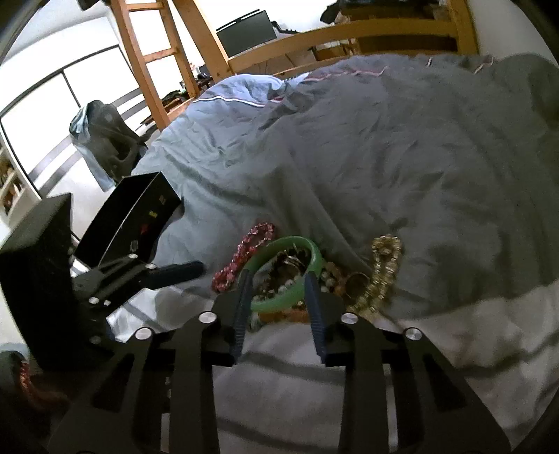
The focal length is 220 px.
The surface at 274,364 is how far from the camera? Measure in centimetres. Answer in JSON.
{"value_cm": 11.6}

How long would a straight line from the surface at 159,118 to the surface at 138,277 be? Measure in centimetres. Answer in JSON.
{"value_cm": 72.5}

does the surface at 286,146 exceed 60 cm in distance from the camera
Answer in JSON.
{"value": false}

Report the depth value at the surface at 290,43. Measure in centimetres. Answer in JSON.
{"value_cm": 61.4}

I need to know which of the surface at 159,118 and the surface at 138,277 is farther from the camera. Answer in JSON.
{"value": "surface at 159,118"}

Which object, the surface at 278,408 or the surface at 289,74, has more distance to the camera? Answer in JSON.
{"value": "surface at 289,74"}

